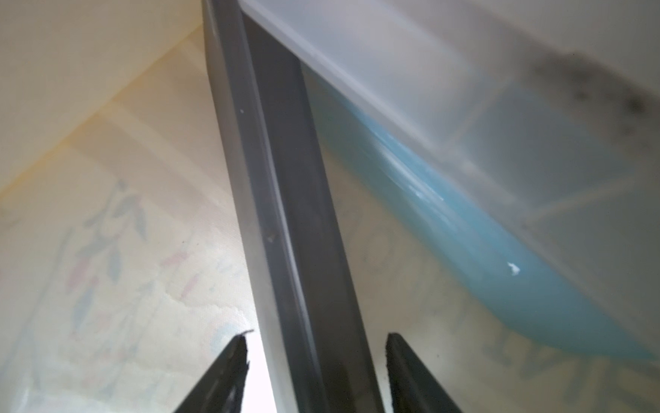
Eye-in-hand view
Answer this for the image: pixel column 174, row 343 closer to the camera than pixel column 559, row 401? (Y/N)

N

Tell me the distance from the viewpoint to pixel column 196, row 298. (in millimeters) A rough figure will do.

Approximately 153 mm

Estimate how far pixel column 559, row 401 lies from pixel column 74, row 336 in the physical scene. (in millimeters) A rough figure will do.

Approximately 263 mm

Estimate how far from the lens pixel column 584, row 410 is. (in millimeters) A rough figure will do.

Approximately 125 mm

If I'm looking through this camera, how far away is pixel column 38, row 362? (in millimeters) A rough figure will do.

Approximately 137 mm

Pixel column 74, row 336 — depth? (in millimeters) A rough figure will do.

Approximately 143 mm

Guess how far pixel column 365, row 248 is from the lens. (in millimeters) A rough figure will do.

Approximately 154 mm

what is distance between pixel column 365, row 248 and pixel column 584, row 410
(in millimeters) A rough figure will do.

Approximately 121 mm

